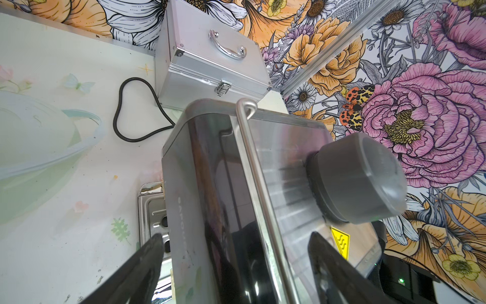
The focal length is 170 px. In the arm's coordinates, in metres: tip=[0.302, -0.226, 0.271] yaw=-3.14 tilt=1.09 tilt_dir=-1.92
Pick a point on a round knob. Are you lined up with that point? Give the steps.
Round knob: at (357, 176)
Spot straight below the gripper: (237, 243)
Error right in the picture: about 0.089 m
Error up in the picture: about 0.044 m
Picture right, in the arm's axes = (cos(yaw), sin(yaw)) = (cos(-3.14), sin(-3.14)) = (-1.000, -0.002)
Picture up, in the arm's axes = (-sin(yaw), cos(yaw)) = (0.002, -1.000)
Move = error right * picture right + error up * picture up = 0.089 * (-1.000, -0.002) + 0.044 * (0.002, -1.000) = (-0.089, -0.044) m
Target = tip + move = (0.302, -0.226) + (-0.089, -0.044) = (0.213, -0.270) m
Distance to move = sqrt((-0.089)^2 + (-0.044)^2) = 0.099 m
Lined up (within 0.02 m)? 0.099 >= 0.02, so no
